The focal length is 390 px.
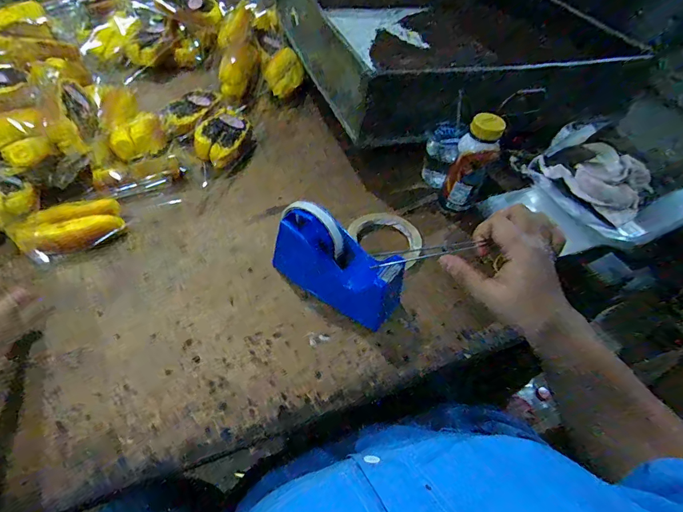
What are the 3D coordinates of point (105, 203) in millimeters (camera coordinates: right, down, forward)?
(-316, -69, 507)

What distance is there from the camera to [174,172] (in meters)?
0.58

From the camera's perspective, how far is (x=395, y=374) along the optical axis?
0.43 metres

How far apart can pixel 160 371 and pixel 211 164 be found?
1.099 ft

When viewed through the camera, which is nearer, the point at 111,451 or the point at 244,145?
the point at 111,451

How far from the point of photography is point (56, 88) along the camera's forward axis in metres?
0.53

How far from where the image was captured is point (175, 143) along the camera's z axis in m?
0.60

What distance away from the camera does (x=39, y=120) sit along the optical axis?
1.634 ft

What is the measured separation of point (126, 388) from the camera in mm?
386

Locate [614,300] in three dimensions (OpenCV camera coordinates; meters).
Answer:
(0.364, 0.062, 0.550)

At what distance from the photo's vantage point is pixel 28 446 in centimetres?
33.2

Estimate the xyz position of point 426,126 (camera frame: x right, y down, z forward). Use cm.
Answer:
(12.5, -19.2, 60.7)

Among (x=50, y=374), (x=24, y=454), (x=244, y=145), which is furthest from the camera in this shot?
(x=244, y=145)

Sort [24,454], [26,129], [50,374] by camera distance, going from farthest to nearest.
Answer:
[26,129] → [50,374] → [24,454]

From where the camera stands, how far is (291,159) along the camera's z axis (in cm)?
67.4

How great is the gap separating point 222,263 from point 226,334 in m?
0.11

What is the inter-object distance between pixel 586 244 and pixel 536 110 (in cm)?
25.8

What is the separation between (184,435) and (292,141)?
1.692 feet

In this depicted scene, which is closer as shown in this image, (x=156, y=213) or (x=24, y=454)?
(x=24, y=454)

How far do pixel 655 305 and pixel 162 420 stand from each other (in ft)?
1.98

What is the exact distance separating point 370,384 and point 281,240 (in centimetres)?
19.5

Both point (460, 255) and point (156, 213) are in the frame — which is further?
point (156, 213)

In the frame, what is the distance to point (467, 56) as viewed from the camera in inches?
29.76
